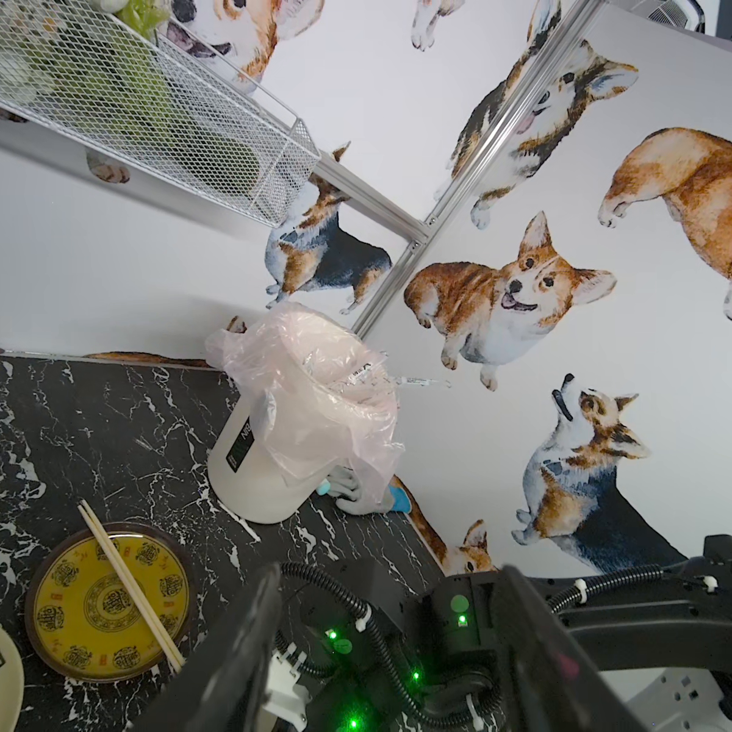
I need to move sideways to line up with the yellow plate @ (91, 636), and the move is 27 cm to the left.
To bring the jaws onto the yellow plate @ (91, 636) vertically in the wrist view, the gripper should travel 30 cm down.
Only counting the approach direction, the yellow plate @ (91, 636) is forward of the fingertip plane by 16 cm.
